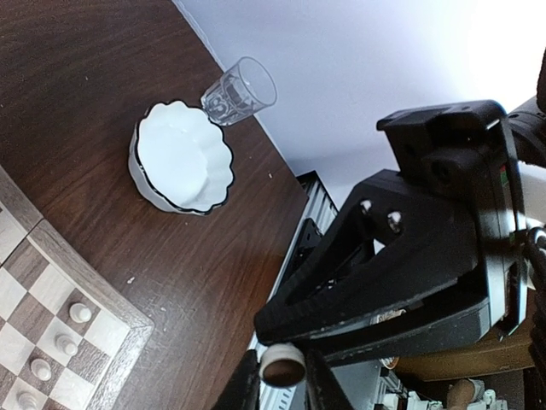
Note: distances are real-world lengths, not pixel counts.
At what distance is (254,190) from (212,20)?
0.345 meters

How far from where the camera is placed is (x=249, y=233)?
1.387 ft

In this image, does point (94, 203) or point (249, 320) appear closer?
point (94, 203)

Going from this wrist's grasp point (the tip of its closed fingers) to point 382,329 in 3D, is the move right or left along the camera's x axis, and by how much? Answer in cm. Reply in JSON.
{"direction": "right", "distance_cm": 3.5}

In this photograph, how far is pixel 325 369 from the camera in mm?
77

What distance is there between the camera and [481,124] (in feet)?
0.215

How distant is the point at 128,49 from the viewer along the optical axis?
307mm

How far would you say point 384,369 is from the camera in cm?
67.6

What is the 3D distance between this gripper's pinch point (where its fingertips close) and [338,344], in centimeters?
2.0

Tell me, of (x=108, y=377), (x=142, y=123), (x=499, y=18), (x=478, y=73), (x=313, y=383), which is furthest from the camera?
(x=478, y=73)

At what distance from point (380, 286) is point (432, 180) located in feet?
0.121

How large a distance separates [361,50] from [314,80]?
4.07 inches

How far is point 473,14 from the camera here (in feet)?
1.050

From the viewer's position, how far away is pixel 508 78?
1.192 ft

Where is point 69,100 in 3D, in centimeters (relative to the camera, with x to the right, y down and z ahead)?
(-22.7, -12.1, 23.5)

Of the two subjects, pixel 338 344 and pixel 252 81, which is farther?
pixel 252 81

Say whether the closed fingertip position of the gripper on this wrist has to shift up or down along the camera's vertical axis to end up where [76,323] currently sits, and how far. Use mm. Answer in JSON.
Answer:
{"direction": "down", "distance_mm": 37}

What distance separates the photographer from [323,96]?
0.500 meters

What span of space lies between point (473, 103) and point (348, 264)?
0.078 m

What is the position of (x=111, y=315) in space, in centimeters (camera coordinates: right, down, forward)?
(-14.7, 8.9, 21.0)

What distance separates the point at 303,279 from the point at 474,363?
2925 mm

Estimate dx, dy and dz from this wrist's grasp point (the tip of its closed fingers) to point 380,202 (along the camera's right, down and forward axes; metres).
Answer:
(0.036, -0.057, 0.011)

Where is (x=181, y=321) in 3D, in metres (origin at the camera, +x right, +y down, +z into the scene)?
(-0.111, 0.120, 0.292)

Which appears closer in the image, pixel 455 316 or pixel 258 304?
pixel 455 316

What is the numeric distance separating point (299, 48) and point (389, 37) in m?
0.159

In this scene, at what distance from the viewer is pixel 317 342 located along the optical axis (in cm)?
9.8

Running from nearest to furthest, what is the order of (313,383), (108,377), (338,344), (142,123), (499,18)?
(313,383), (338,344), (108,377), (142,123), (499,18)
